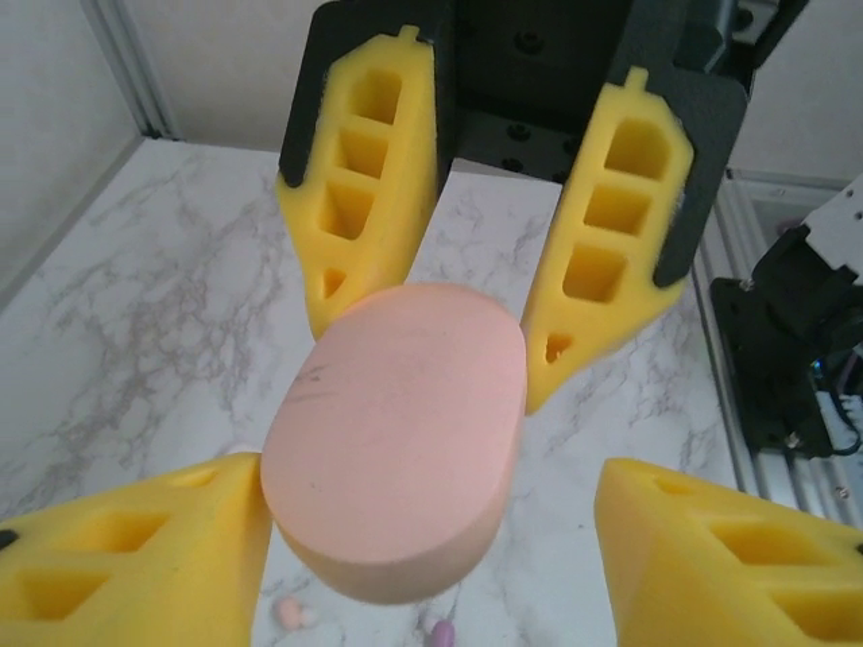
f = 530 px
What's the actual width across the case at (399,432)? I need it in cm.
3.9cm.
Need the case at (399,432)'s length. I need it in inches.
2.2in.
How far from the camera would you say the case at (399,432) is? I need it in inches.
3.2in.
